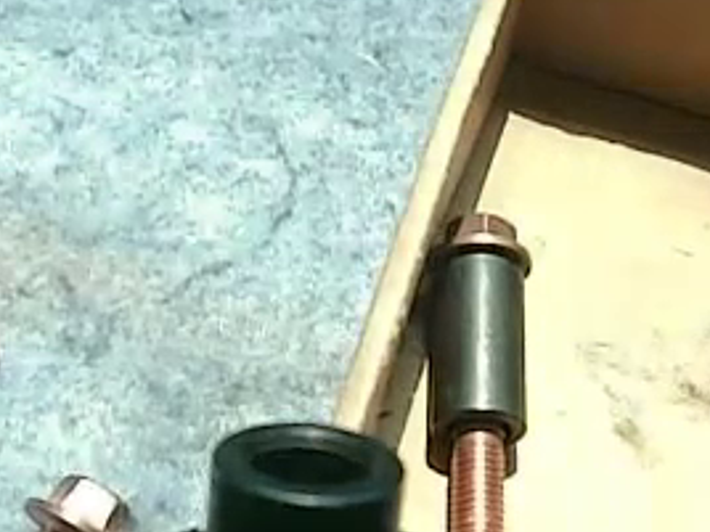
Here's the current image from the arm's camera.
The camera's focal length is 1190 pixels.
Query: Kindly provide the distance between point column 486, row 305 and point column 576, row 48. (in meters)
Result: 0.079 meters.
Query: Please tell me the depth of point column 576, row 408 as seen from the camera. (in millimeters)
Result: 236 millimeters.
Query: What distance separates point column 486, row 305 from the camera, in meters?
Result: 0.227 meters.
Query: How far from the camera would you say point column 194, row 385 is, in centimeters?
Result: 23.1 centimeters.
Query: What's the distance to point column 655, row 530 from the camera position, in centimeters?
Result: 22.3 centimeters.
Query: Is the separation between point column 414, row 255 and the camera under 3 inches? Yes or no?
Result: No.
